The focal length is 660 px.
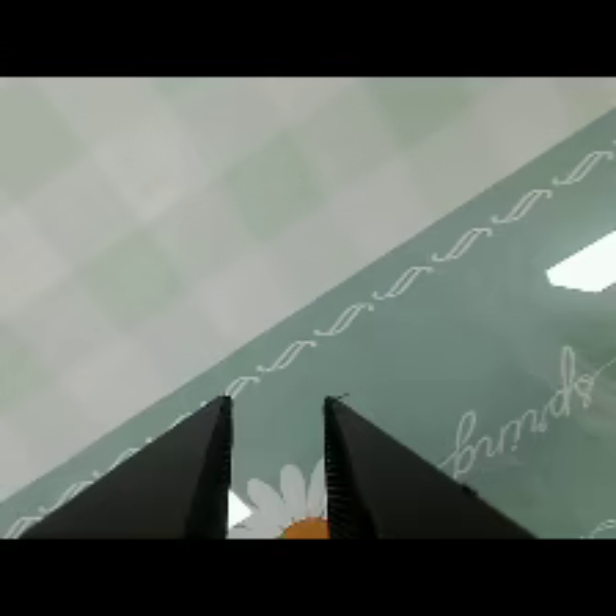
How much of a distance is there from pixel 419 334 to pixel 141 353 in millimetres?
141

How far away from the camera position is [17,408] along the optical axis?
0.318 m

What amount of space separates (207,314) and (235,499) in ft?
0.357

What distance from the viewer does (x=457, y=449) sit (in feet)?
1.224

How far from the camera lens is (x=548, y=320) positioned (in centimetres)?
35.5

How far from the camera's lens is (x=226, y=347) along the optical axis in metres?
0.327

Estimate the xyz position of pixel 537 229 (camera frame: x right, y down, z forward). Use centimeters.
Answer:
(12.8, -4.6, 33.7)

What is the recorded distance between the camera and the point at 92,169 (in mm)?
286

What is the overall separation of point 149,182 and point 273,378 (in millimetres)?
114

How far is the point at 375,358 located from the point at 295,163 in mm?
109

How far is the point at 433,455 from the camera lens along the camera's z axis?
371mm

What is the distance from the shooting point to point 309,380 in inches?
13.43

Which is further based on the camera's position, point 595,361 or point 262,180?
point 595,361

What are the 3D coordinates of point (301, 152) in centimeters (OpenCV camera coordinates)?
(0.6, -7.6, 30.1)

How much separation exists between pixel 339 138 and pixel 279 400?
0.439 feet

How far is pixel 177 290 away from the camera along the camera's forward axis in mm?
312

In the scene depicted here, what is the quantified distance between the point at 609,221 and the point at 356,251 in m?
0.136

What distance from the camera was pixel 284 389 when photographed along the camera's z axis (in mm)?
340

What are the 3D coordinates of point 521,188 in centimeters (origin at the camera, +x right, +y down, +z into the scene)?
(11.6, -6.5, 32.7)

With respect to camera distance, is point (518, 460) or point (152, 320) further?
point (518, 460)
